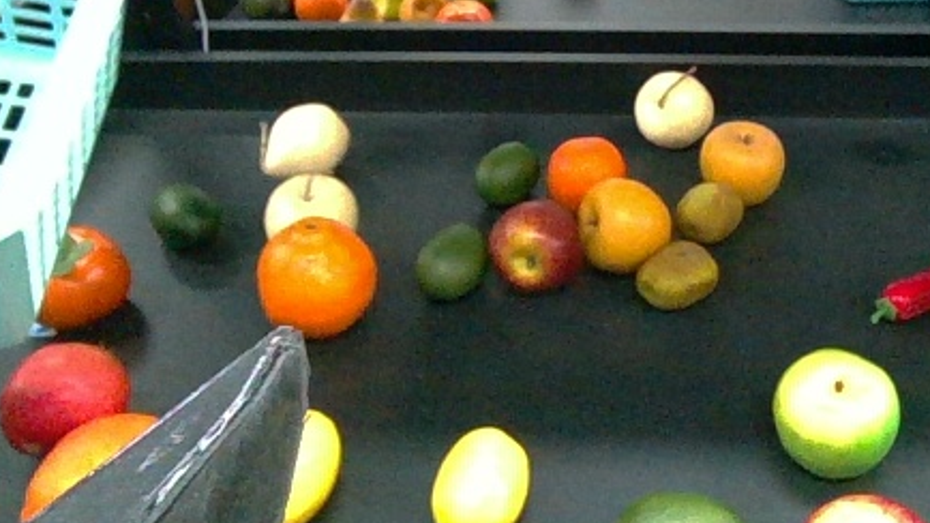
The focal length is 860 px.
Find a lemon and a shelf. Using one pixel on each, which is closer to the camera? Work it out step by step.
Lemon: at (481, 487), depth ≈ 53.0 cm
Shelf: at (877, 183), depth ≈ 90.5 cm
Comparison: 53.0 < 90.5
Closer to the camera: lemon
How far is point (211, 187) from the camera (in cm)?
90.6
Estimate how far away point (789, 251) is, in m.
0.81
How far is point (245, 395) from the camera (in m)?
0.08
